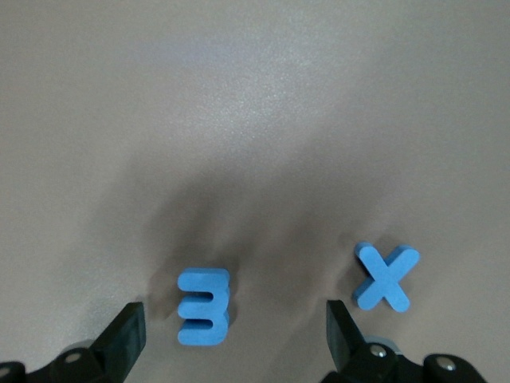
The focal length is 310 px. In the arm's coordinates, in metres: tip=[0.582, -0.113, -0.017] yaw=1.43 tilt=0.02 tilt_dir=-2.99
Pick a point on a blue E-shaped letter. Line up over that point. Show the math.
Blue E-shaped letter: at (204, 307)
Where the gripper would land: (236, 305)
Offset right in the image ≈ -0.014 m
Offset up in the image ≈ 0.010 m
Image right, in the arm's axes = (cos(yaw), sin(yaw)) = (cos(1.43), sin(1.43)) = (0.140, 0.990)
Image up, in the arm's axes = (-sin(yaw), cos(yaw)) = (-0.990, 0.140)
Move = offset right × image right + offset up × image up = -0.014 × (0.140, 0.990) + 0.010 × (-0.990, 0.140) = (-0.012, -0.012) m
Goal = tip + move = (0.582, -0.113) + (-0.012, -0.012) = (0.570, -0.125) m
Distance to move = √((-0.012)² + (-0.012)²) = 0.017 m
Lined up to begin with (within 0.02 m)? 0.017 < 0.02, so yes
